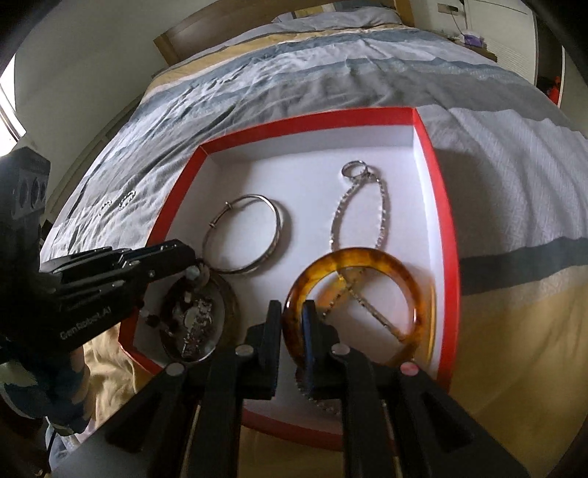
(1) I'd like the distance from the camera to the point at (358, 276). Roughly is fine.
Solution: About 13 cm.
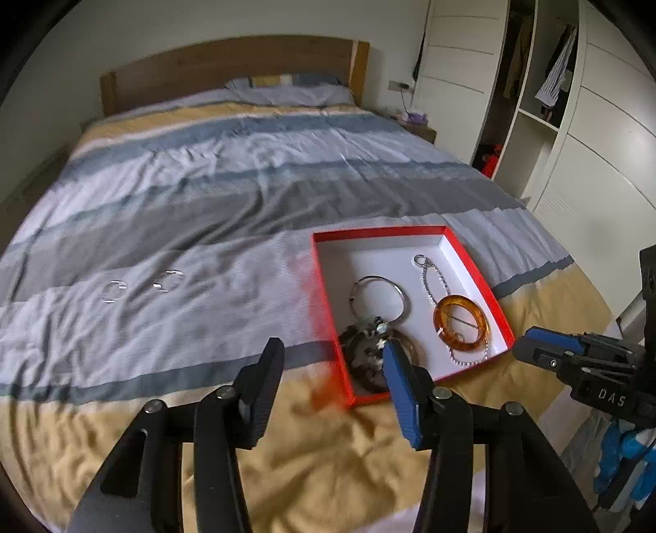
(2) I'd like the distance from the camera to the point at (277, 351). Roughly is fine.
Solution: About 11 cm.
